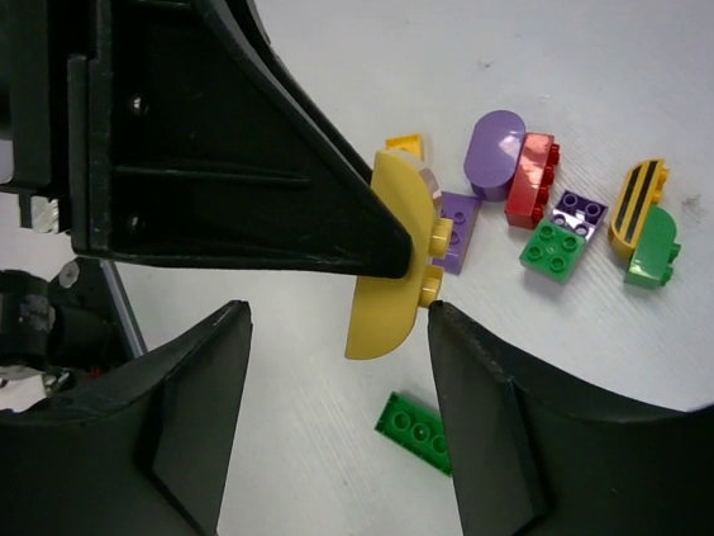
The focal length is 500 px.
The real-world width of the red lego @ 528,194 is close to 2.7 centimetres.
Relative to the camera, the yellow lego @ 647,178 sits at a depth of 32.0 centimetres.
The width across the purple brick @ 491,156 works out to 3.6 centimetres.
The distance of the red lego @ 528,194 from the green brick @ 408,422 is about 18.2 centimetres.
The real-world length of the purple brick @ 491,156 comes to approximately 6.6 centimetres.
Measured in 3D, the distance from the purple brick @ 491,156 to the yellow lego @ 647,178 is 10.1 centimetres.
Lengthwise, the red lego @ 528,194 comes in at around 6.7 centimetres.
